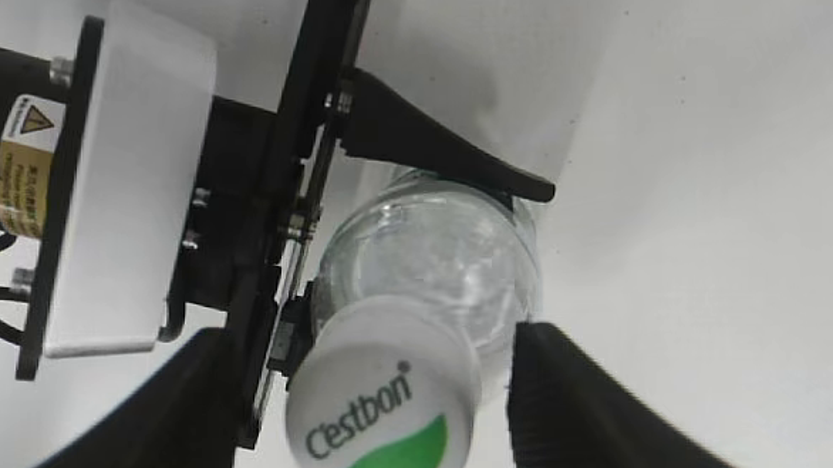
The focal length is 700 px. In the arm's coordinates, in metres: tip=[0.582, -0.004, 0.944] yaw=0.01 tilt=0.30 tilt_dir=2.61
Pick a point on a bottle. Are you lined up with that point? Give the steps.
Bottle: at (427, 283)
Where the gripper would land: (374, 376)
Offset right in the image ≈ 0.003 m
Offset up in the image ≈ 0.003 m
Image right, in the arm's axes = (cos(yaw), sin(yaw)) = (cos(0.01), sin(0.01)) = (1.000, 0.010)
Image up, in the arm's axes = (-sin(yaw), cos(yaw)) = (-0.010, 1.000)
Move = offset right × image right + offset up × image up = 0.003 × (1.000, 0.010) + 0.003 × (-0.010, 1.000) = (0.003, 0.003) m
Target = tip + move = (0.582, -0.004) + (0.003, 0.003) = (0.585, -0.001) m
Distance to move = √(0.003² + 0.003²) = 0.004 m
Lined up (within 0.02 m)? 0.004 < 0.02, so yes
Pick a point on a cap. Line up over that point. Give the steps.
Cap: at (383, 401)
Where the gripper would land: (374, 376)
Offset right in the image ≈ 0.004 m
Offset up in the image ≈ 0.000 m
Image right, in the arm's axes = (cos(yaw), sin(yaw)) = (cos(0.01), sin(0.01)) = (1.000, 0.010)
Image up, in the arm's axes = (-sin(yaw), cos(yaw)) = (-0.010, 1.000)
Move = offset right × image right + offset up × image up = 0.004 × (1.000, 0.010) + 0.000 × (-0.010, 1.000) = (0.004, 0.000) m
Target = tip + move = (0.582, -0.004) + (0.004, 0.000) = (0.586, -0.004) m
Distance to move = √(0.004² + 0.000²) = 0.004 m
Lined up already (within 0.02 m)? 0.004 < 0.02, so yes
